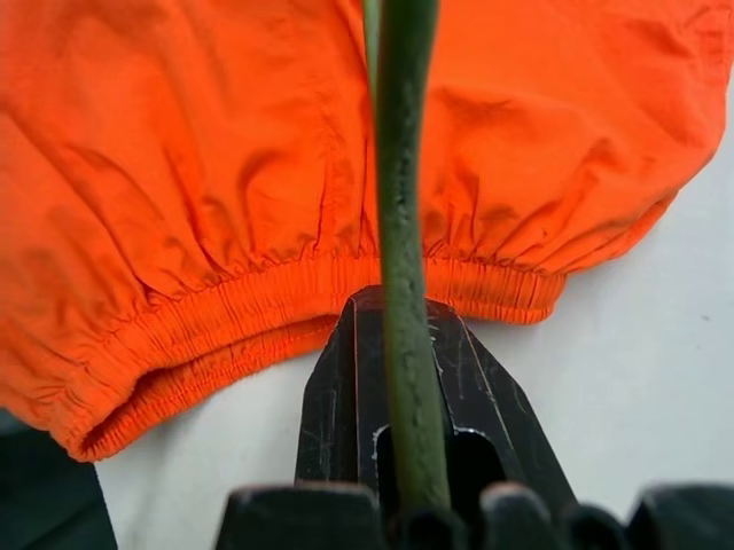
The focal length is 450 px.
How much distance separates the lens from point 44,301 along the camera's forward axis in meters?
0.125

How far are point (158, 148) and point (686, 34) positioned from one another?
0.164m

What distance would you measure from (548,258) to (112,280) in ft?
0.396

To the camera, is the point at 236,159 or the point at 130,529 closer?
the point at 236,159

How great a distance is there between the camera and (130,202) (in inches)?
4.99

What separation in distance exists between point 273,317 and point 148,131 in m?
0.064

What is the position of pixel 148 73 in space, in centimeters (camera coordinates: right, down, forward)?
(-6.1, -5.6, 12.9)

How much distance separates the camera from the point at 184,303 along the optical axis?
0.128 m

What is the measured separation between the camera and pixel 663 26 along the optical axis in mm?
140

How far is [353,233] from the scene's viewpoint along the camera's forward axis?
0.122 metres

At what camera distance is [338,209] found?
0.122 metres

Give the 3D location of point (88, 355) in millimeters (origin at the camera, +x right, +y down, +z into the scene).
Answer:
(-78, 25, 128)

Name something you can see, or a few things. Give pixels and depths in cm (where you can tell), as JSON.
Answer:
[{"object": "elastic waistband", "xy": [265, 311], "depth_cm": 12.8}, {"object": "wire", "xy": [401, 229]}]

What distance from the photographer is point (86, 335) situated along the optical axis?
0.421 feet

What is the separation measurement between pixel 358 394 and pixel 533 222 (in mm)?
79

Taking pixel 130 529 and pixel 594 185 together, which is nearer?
pixel 594 185

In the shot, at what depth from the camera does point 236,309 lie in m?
0.129

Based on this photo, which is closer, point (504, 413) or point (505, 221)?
point (504, 413)
